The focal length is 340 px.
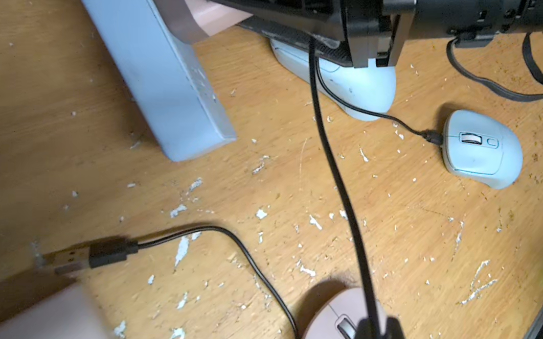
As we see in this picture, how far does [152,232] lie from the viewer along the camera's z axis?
0.695 feet

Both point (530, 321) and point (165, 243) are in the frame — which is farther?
point (530, 321)

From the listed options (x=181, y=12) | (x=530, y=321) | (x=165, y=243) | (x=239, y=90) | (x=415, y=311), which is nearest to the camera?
(x=181, y=12)

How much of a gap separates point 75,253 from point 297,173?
0.389 ft

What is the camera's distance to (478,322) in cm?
28.1

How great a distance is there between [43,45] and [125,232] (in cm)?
9.5

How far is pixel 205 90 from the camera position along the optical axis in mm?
184

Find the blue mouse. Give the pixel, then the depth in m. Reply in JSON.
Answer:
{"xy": [480, 148], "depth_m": 0.268}

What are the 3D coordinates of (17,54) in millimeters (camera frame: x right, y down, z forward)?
(-115, -53, 202)

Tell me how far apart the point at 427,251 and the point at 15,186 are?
257mm

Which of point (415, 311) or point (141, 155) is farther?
point (415, 311)

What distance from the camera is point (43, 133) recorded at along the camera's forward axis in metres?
0.202

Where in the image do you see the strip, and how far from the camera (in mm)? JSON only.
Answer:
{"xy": [122, 3], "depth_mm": 173}

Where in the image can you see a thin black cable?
(336, 175)

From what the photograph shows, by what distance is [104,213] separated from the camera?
8.10 inches

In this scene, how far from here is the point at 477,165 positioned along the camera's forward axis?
0.269m

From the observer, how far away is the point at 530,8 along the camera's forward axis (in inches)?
4.78

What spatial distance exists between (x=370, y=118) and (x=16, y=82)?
203 mm

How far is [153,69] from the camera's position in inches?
6.90

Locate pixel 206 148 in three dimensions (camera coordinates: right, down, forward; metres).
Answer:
(-0.028, -0.010, 0.182)
